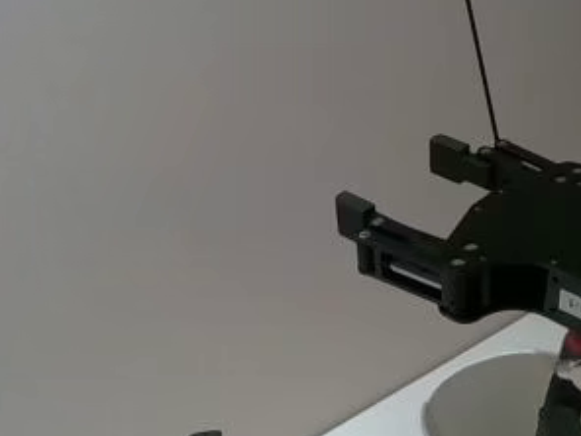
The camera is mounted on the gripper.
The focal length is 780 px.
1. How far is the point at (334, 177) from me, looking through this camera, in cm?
Approx. 52.3 centimeters
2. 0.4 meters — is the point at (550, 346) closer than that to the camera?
No
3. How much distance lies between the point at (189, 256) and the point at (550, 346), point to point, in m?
Approx. 0.285 meters
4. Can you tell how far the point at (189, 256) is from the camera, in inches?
Approx. 19.4 inches
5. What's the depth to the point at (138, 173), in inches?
Approx. 18.4 inches
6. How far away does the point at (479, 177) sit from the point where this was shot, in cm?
Approx. 34.9 centimeters
